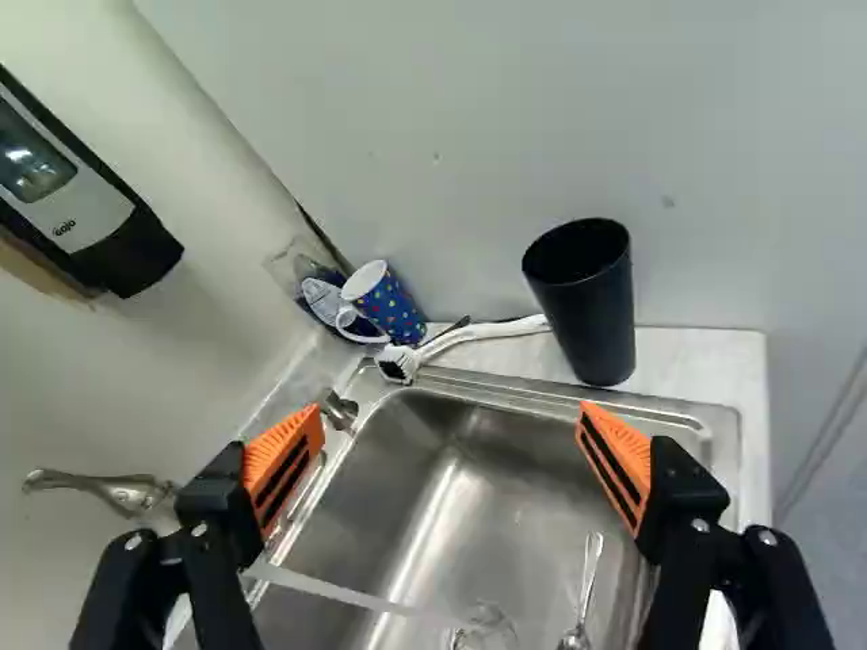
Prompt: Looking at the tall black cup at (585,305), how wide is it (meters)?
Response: 0.080 meters

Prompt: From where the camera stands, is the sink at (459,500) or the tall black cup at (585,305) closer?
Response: the tall black cup

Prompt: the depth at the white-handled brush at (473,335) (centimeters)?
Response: 50.3 centimeters

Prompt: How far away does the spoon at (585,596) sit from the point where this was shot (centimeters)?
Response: 41.8 centimeters

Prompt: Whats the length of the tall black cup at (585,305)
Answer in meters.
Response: 0.176 meters

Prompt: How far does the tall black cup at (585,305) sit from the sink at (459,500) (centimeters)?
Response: 44.5 centimeters

